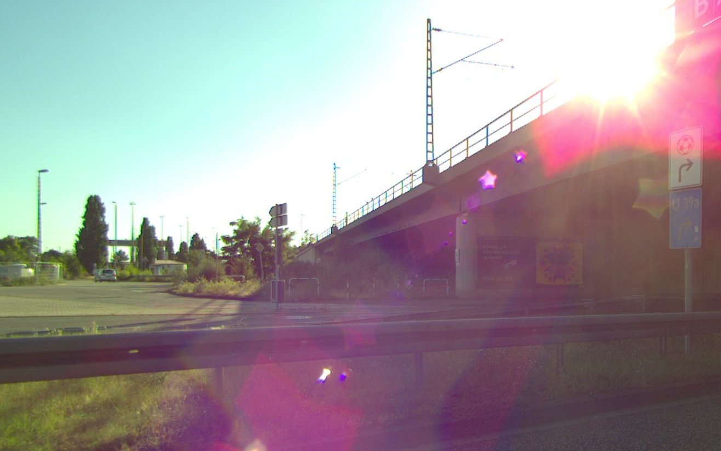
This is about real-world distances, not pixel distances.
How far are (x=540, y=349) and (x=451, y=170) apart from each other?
65.9 feet

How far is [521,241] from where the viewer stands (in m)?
31.1

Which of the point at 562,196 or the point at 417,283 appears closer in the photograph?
the point at 562,196

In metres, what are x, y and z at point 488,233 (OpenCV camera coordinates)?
(7.35, 0.44, 30.35)

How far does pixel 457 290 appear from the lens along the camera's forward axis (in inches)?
1184

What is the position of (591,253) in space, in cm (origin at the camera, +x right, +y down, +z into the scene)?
(1461, 164, 3275)

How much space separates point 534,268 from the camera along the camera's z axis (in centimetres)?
3130

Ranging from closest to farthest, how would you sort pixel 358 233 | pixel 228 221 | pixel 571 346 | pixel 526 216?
pixel 571 346 < pixel 526 216 < pixel 228 221 < pixel 358 233

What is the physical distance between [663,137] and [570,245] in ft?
83.3

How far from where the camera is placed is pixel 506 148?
23.8 meters

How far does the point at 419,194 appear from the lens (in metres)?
36.3

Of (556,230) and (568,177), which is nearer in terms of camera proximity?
(568,177)

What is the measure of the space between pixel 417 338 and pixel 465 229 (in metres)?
25.5

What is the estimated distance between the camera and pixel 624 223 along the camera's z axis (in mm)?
33813

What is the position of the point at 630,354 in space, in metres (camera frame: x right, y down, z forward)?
(3.74, 1.71, 7.02)

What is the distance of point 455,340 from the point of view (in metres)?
5.40

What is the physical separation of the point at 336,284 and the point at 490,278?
31.0 ft

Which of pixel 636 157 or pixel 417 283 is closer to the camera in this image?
pixel 636 157

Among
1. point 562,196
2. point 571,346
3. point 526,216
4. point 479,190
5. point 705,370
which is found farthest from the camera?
point 526,216

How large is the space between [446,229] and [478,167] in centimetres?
2520

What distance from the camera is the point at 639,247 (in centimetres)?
3411

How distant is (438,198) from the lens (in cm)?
3643

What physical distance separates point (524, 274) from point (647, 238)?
34.0 ft
